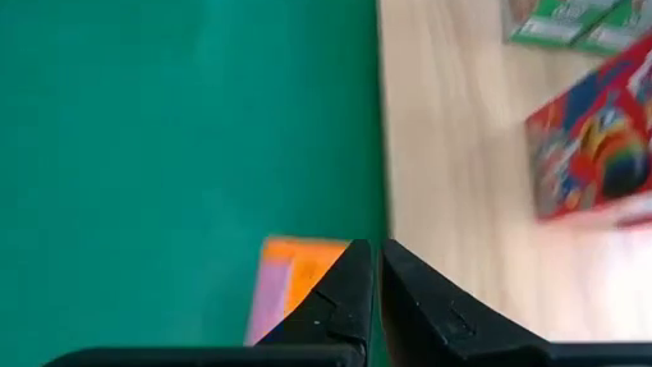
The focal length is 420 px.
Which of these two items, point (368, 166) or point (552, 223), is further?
point (368, 166)

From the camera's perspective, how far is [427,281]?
7.8 cm

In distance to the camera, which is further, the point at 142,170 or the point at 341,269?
the point at 142,170

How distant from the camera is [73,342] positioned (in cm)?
25.0

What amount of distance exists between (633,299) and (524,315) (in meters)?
0.075

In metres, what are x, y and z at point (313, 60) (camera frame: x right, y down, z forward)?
(-0.009, -0.092, 0.318)

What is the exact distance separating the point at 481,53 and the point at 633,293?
0.182 m

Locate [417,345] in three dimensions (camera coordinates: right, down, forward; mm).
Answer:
(16, 28, 71)

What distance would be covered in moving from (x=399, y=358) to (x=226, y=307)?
0.202 m

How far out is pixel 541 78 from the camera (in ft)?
0.919

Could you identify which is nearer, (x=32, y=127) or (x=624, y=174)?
(x=624, y=174)

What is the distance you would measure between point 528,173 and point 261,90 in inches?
7.54

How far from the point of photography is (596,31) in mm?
263

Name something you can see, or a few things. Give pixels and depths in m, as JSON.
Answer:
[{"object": "orange box", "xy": [292, 288], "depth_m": 0.150}, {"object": "shelf board", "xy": [473, 193], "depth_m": 0.253}, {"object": "red box", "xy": [633, 136], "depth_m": 0.185}]

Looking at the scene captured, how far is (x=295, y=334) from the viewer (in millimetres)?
60

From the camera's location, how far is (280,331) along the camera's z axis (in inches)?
2.41

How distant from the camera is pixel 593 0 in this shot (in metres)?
0.238

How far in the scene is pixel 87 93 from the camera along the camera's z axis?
0.292 meters
